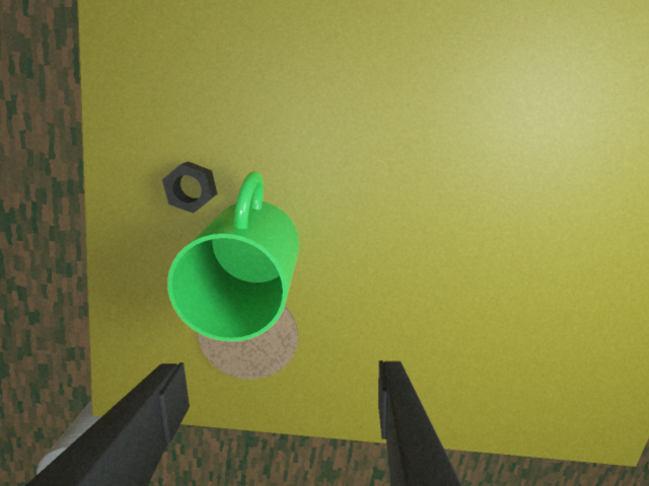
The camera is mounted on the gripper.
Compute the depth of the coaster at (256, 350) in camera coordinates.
Roughly 455 millimeters
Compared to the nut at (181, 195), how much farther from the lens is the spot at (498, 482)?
Roughly 1320 millimeters
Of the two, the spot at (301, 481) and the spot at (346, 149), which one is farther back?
The spot at (301, 481)
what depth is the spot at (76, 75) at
Roughly 1282 millimeters
